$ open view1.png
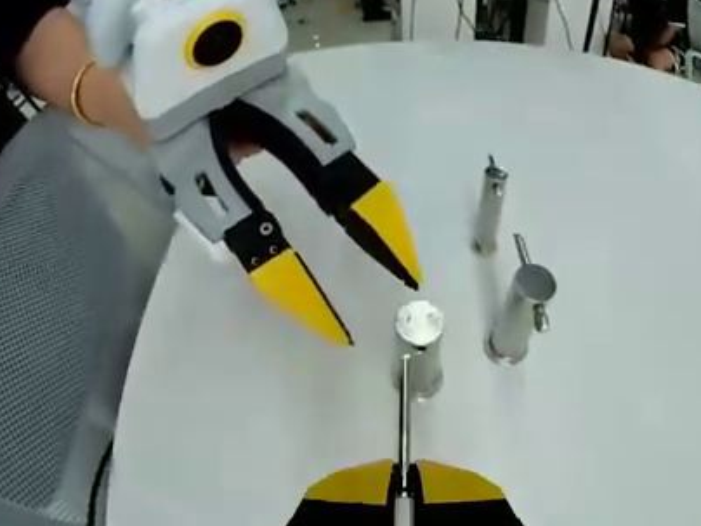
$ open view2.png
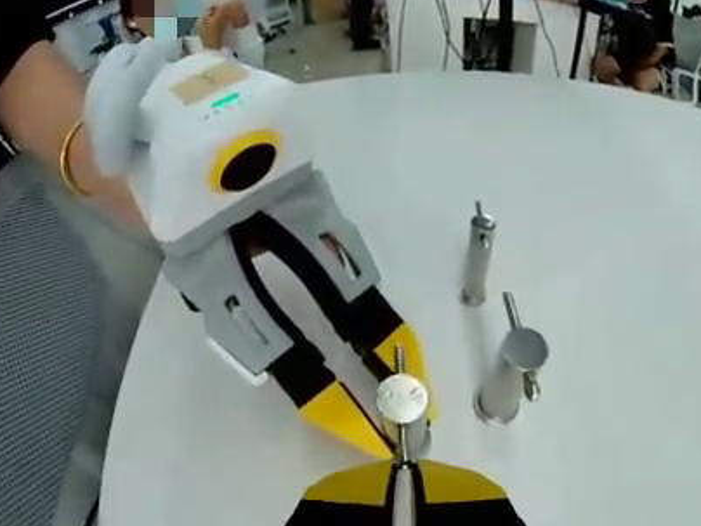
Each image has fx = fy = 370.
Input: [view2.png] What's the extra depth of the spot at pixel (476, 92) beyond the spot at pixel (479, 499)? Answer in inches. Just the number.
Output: 15.0
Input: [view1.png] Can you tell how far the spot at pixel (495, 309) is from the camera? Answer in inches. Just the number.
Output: 8.1
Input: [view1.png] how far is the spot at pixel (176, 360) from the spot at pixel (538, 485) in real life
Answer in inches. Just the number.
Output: 8.9
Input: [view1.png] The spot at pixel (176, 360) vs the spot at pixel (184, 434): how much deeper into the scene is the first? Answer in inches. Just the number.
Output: 1.3
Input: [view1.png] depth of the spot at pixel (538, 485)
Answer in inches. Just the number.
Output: 5.5
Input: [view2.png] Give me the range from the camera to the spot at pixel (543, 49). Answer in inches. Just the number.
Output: 63.2
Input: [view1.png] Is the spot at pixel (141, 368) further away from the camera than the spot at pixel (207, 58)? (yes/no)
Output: yes
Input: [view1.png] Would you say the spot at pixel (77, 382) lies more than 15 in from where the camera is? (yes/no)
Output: no
